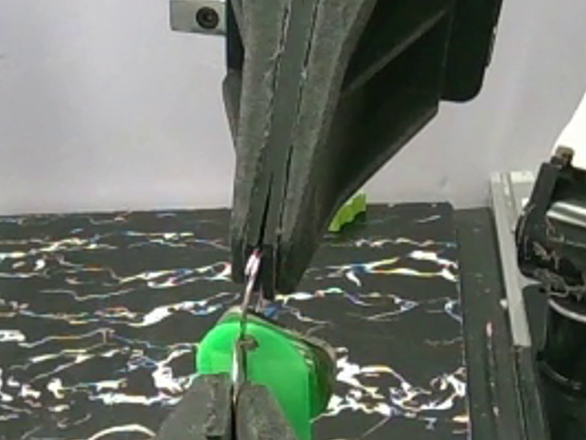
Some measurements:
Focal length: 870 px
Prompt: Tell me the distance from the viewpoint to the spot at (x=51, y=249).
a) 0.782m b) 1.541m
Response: a

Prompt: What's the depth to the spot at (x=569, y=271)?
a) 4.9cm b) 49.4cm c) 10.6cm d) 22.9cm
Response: b

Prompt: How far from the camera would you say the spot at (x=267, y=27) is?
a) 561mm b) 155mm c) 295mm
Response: b

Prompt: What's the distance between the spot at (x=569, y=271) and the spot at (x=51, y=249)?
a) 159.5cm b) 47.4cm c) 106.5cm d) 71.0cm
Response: b

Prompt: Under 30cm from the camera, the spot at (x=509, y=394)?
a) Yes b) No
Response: b

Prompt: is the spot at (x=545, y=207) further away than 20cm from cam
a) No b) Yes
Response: b

